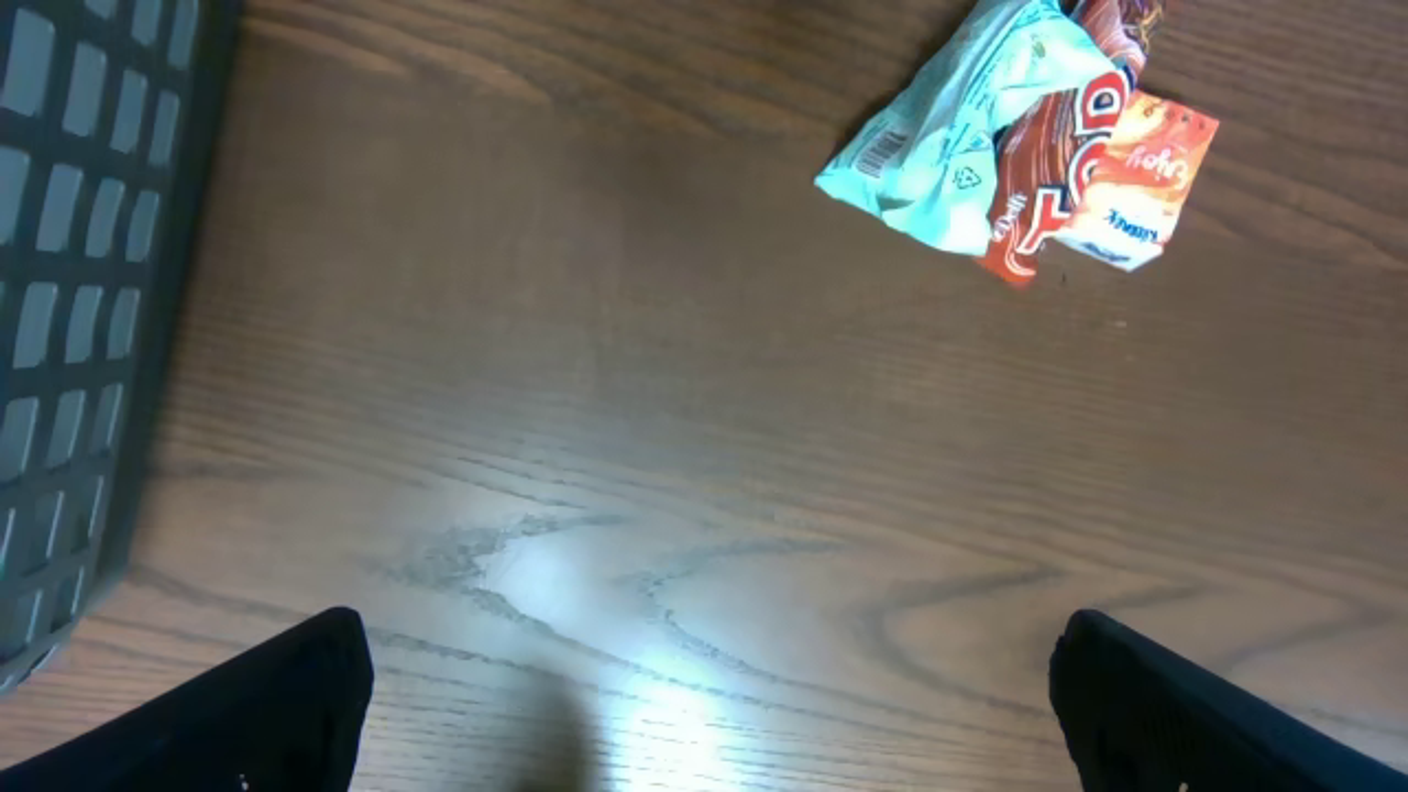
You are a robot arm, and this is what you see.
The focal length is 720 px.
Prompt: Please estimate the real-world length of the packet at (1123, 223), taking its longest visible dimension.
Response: 7.1 cm

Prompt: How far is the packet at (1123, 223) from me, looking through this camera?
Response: 31.4 cm

